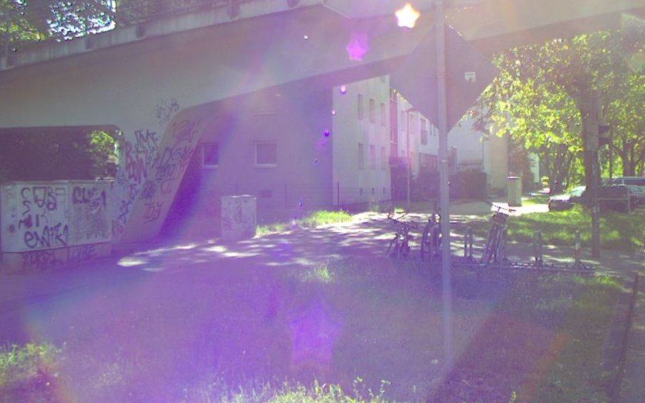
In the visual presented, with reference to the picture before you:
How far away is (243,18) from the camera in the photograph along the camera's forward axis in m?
14.0

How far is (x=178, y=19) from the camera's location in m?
14.5

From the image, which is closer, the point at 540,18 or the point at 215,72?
the point at 540,18

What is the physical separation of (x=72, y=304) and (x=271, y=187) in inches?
1179

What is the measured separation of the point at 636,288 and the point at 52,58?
476 inches

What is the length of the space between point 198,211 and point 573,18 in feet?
47.5

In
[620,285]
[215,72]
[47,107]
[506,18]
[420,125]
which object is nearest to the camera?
[620,285]

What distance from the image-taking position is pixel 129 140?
16299 mm

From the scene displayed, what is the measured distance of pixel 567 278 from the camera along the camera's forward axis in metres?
10.3

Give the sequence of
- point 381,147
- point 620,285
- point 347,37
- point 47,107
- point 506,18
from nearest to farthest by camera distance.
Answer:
1. point 620,285
2. point 506,18
3. point 347,37
4. point 47,107
5. point 381,147

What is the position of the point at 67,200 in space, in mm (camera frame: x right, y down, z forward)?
(-4433, -9, 12650)

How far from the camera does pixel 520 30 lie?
1370cm

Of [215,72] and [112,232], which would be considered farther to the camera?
[215,72]

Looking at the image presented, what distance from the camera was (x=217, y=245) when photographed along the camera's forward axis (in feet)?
52.8

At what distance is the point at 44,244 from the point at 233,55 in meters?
5.63

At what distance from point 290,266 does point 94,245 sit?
4027mm

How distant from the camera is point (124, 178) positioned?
646 inches

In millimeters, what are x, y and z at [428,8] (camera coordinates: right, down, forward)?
(783, -1389, 5453)

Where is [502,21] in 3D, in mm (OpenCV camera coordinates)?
(3300, -3207, 13536)

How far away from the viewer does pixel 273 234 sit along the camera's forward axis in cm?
1929

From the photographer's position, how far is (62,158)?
1020 inches

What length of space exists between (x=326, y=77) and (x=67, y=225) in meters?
6.06

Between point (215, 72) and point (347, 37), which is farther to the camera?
point (215, 72)
